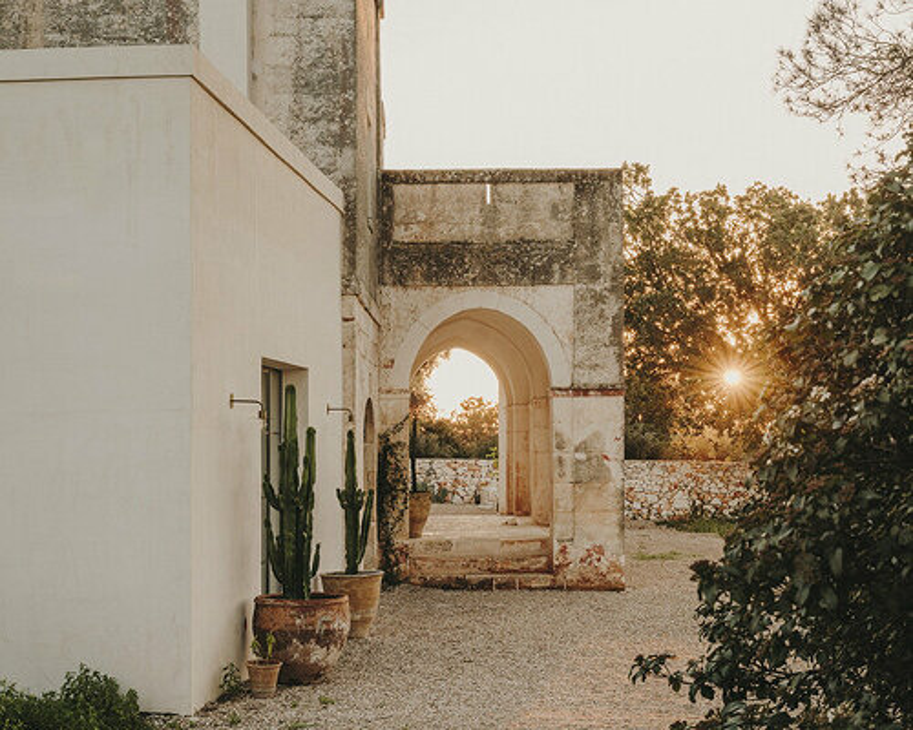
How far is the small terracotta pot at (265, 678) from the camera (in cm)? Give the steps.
Endpoints: (263, 659), (263, 698)
True span ≈ 25.5 cm
Apparent span = 698 - 659 = 39 px
Focal length ≈ 1070 px
Depth = focal length · true span / apparent span = 1070 · 25.5 / 39 = 699.6 cm
